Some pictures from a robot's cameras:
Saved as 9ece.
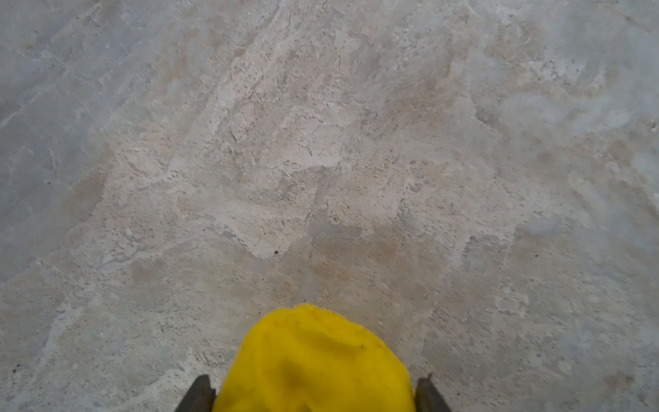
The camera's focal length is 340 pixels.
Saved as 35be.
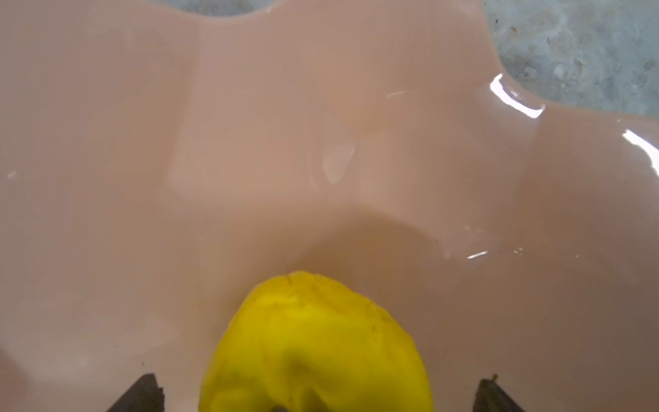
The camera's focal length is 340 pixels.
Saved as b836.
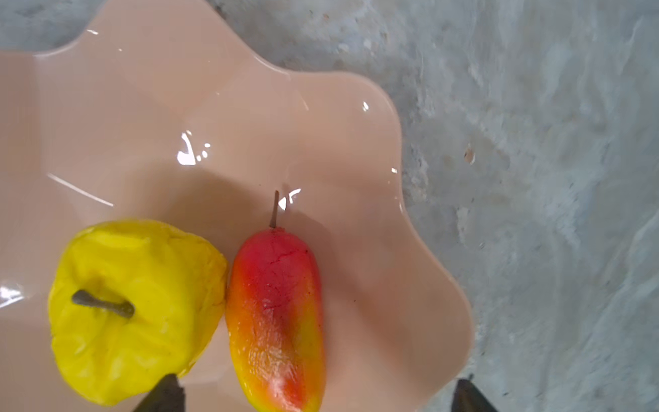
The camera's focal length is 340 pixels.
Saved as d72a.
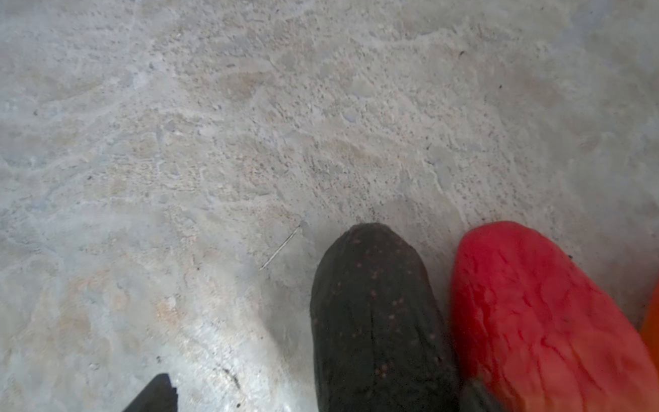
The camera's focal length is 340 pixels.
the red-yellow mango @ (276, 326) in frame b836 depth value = 5.8 inches
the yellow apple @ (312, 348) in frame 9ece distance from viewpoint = 3.4 inches
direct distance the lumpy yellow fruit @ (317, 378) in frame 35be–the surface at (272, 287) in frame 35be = 0.9 inches
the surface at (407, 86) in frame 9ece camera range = 6.5 inches
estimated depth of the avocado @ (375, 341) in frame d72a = 3.8 inches
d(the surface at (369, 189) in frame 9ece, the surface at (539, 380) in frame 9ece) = 3.9 inches
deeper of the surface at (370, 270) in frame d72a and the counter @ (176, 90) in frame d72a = the counter @ (176, 90) in frame d72a
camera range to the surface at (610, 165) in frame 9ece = 6.1 inches
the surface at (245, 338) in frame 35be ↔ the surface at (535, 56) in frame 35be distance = 7.0 inches
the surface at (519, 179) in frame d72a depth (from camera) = 5.5 inches
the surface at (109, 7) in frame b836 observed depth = 5.3 inches
